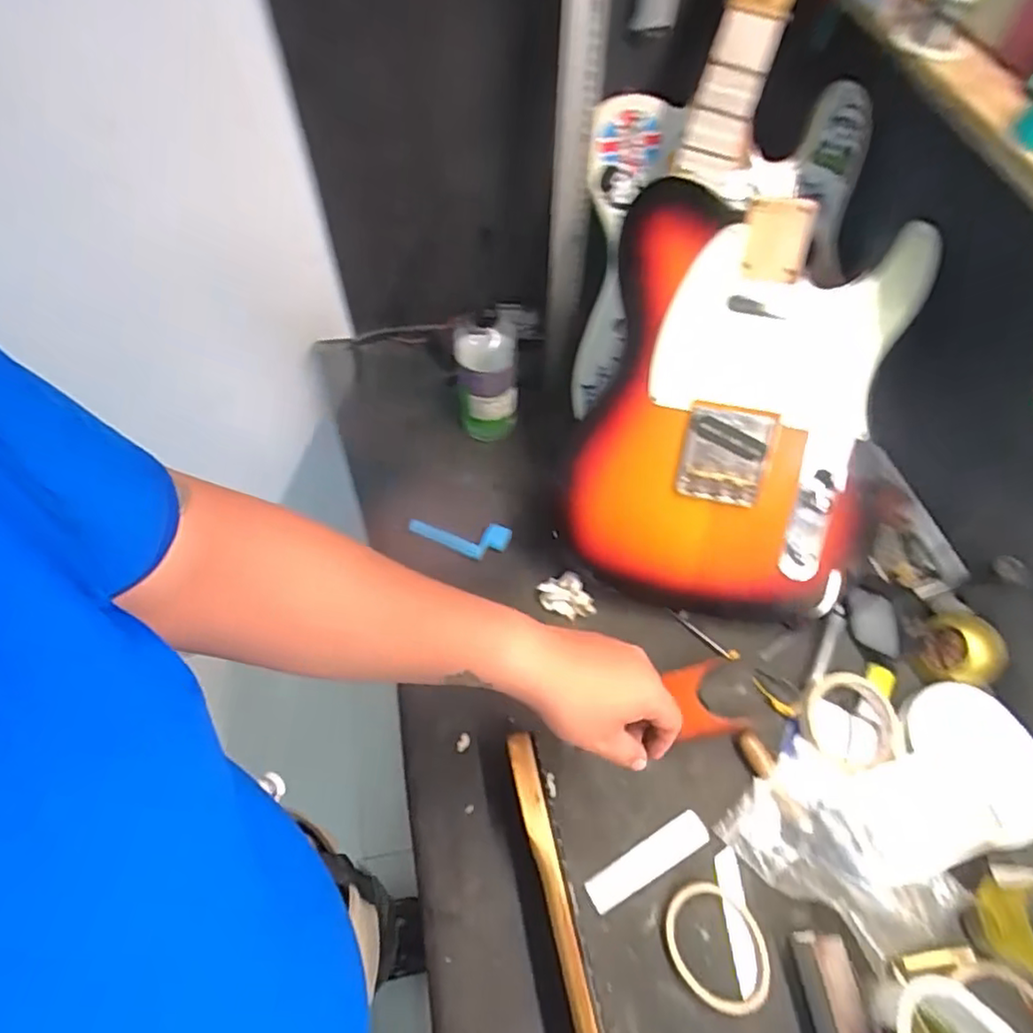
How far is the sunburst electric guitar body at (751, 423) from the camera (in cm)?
61.1
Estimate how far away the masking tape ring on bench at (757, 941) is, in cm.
53.2
